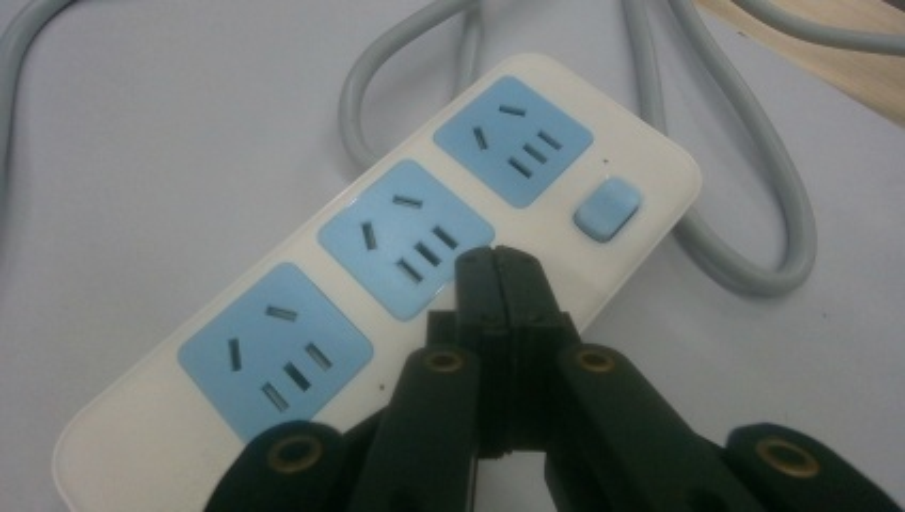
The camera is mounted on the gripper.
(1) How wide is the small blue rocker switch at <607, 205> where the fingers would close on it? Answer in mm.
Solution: 12 millimetres
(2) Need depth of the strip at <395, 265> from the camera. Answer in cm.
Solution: 11.6 centimetres
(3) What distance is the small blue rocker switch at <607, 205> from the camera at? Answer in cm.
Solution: 12.2 centimetres
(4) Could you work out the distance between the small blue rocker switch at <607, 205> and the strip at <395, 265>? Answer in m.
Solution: 0.057 metres
